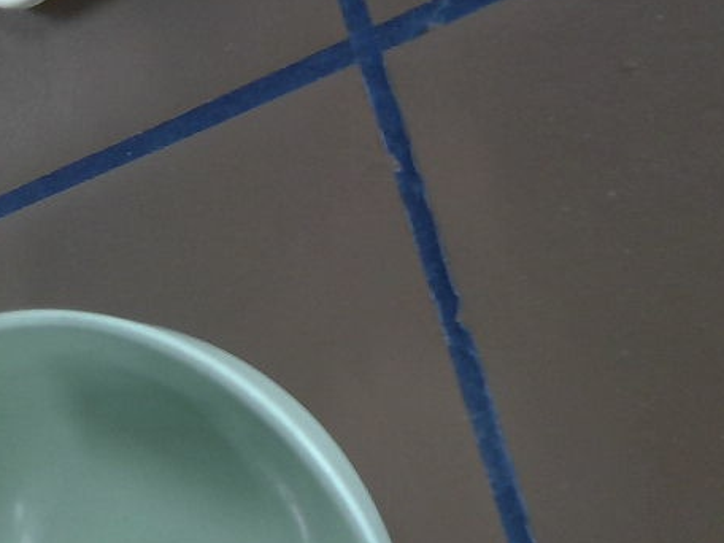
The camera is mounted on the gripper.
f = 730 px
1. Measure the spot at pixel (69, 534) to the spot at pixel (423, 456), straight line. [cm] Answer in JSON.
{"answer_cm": 11.5}
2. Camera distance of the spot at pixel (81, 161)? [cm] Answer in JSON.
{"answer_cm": 29.0}
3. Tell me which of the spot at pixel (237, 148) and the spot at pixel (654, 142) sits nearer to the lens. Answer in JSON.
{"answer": "spot at pixel (654, 142)"}
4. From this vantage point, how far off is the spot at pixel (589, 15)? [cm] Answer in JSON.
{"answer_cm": 22.2}
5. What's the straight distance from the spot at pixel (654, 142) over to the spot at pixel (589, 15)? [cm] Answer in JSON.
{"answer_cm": 4.3}
